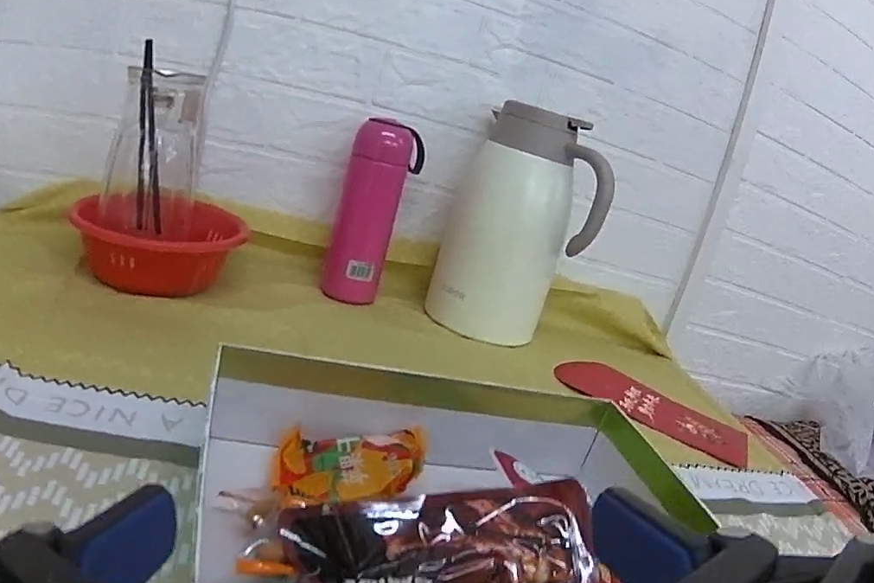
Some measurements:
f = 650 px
Question: Let me check the distance from the orange bowl at pixel (128, 262) to the cream thermos jug at pixel (507, 222). Give it in mm. Number only.
Answer: 386

Question: Quick one: depth of the cream thermos jug (mm)? Number only.
Answer: 670

Question: For my lab report, what is the width of the pink bottle (mm)? Number only.
Answer: 62

